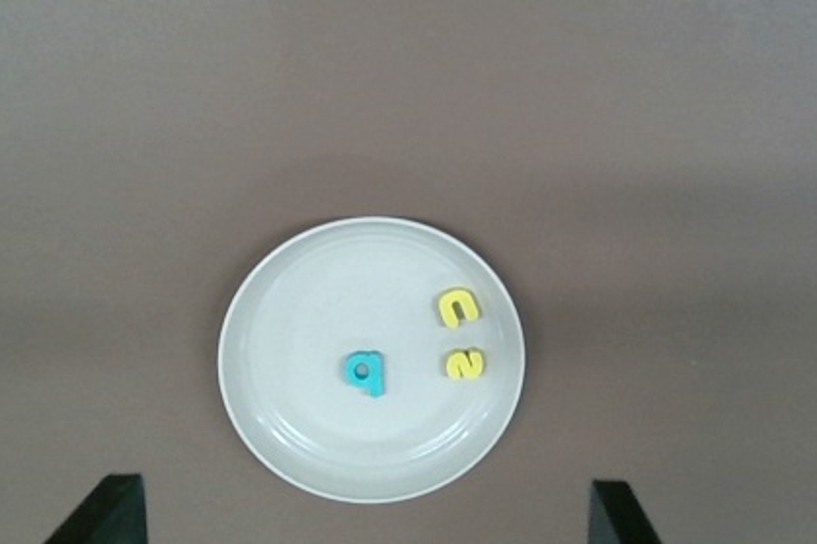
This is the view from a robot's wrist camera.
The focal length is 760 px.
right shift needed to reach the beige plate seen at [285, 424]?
no
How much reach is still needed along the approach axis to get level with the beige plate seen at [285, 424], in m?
roughly 0.338 meters
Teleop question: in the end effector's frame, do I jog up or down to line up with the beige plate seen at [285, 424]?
down
